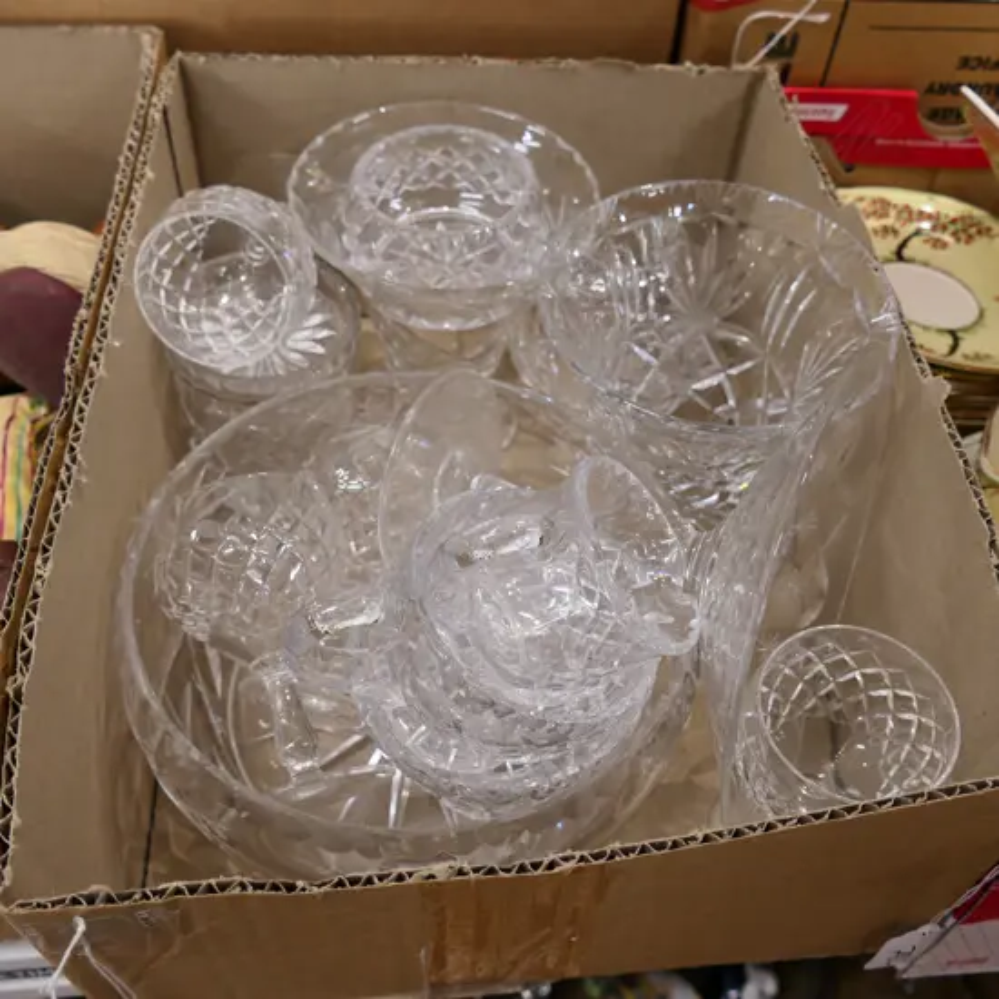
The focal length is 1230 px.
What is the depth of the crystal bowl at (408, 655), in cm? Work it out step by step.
Endpoints: (118, 623), (698, 623)
Physical size ≈ 24.5 cm
Size in the image = 698 − 118 = 580 px
Distance from the camera = focal length × physical size ÷ size in the image = 1230 × 24.5 ÷ 580 = 52.0 cm
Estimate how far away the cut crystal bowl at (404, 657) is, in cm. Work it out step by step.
Endpoints: (117, 625), (694, 625)
Physical size ≈ 24.4 cm
Size in the image = 694 − 117 = 577 px
Distance from the camera = focal length × physical size ÷ size in the image = 1230 × 24.4 ÷ 577 = 52.0 cm
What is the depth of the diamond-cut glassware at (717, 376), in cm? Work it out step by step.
Endpoints: (581, 217), (844, 454)
Physical size ≈ 16.8 cm
Size in the image = √((844 − 581)² + (454 − 217)²) = 354 px
Distance from the camera = focal length × physical size ÷ size in the image = 1230 × 16.8 ÷ 354 = 58.4 cm
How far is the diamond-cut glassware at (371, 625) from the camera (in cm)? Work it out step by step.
Endpoints: (119, 625), (696, 625)
Physical size ≈ 24.5 cm
Size in the image = 696 − 119 = 577 px
Distance from the camera = focal length × physical size ÷ size in the image = 1230 × 24.5 ÷ 577 = 52.2 cm
